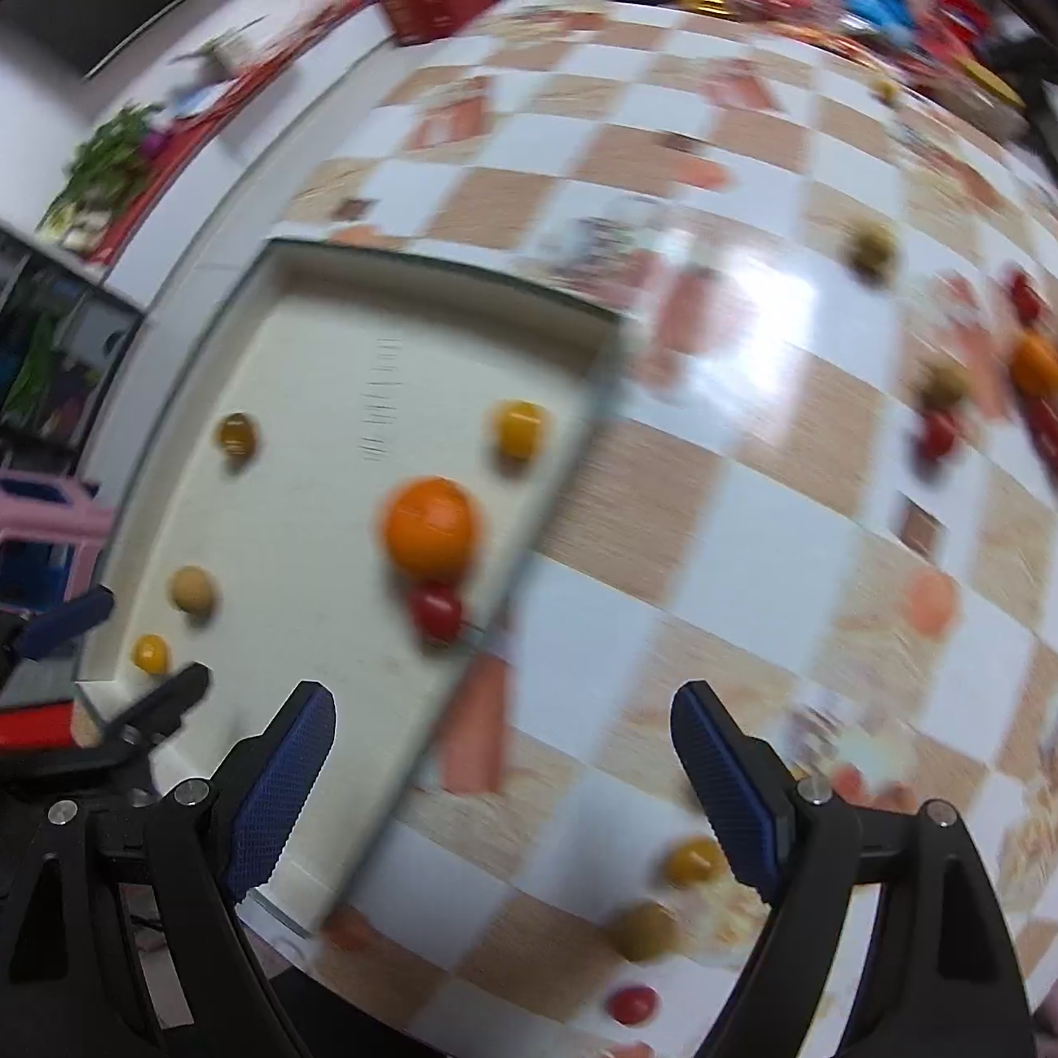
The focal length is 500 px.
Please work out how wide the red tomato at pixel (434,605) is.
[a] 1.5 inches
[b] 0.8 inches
[b] 0.8 inches
